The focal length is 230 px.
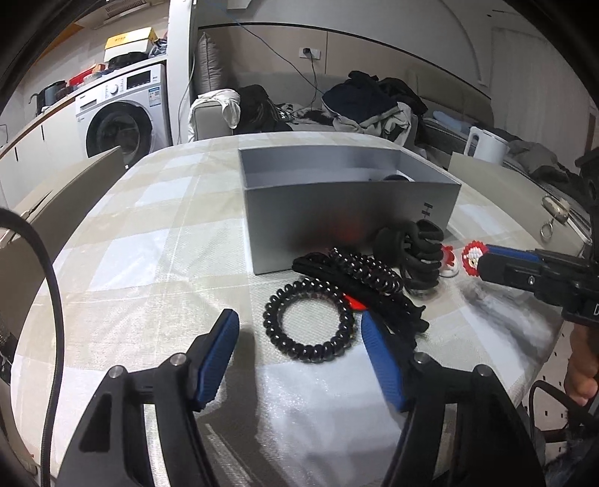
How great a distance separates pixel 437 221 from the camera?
0.584ft

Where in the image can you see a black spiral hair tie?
(309, 322)

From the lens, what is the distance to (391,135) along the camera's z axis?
1188 mm

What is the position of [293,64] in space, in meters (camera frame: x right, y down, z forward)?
(-0.044, -1.486, 1.332)

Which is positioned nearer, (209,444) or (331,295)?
(209,444)

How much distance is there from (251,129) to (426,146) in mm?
1565

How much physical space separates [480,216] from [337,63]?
1.911 m

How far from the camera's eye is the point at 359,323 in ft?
0.430

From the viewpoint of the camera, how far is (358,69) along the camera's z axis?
1457 mm

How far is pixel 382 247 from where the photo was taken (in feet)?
0.524

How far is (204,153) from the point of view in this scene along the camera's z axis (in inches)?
16.43

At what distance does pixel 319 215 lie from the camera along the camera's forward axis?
140mm

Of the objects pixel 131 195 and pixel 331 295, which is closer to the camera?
pixel 331 295

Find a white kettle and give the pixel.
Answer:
(486, 144)

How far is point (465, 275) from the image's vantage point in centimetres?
16.8

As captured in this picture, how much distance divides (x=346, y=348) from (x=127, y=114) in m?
1.399

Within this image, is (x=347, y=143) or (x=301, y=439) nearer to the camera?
(x=301, y=439)

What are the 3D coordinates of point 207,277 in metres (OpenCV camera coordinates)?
(-0.065, 0.016, 0.155)

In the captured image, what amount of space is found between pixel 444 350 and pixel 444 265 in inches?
2.94
